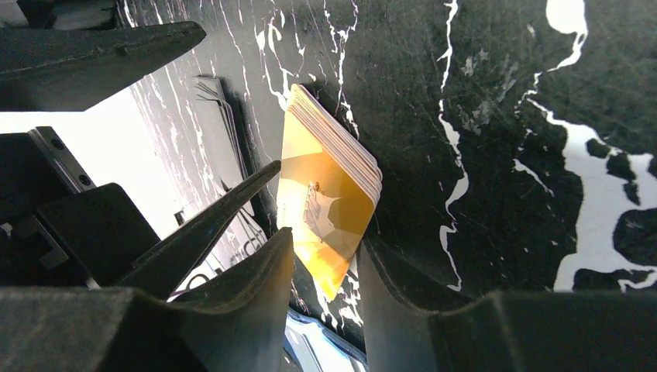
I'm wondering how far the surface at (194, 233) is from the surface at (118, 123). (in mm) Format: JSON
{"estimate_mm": 609}

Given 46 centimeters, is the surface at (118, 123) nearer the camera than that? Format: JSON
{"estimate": false}

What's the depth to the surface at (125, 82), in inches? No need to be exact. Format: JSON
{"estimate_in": 6}

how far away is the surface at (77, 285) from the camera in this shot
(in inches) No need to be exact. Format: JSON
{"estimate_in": 5}

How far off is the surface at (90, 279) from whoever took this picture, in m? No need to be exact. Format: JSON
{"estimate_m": 0.13}

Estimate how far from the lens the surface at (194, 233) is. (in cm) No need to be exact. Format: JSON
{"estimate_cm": 13}

